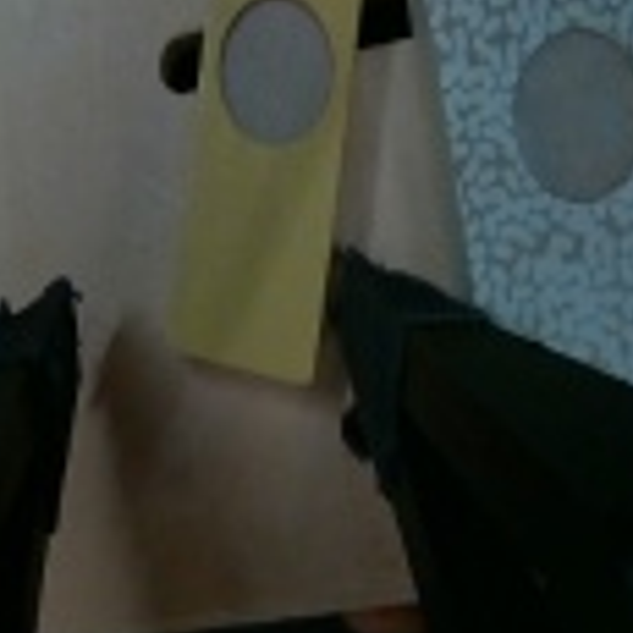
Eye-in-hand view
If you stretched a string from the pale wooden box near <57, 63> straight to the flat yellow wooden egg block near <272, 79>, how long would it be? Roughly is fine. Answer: 4 centimeters.
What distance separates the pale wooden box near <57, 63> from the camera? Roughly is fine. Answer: 15 centimeters.
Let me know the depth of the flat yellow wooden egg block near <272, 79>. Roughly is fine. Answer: 14 centimeters.
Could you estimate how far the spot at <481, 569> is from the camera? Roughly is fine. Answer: 12 centimeters.
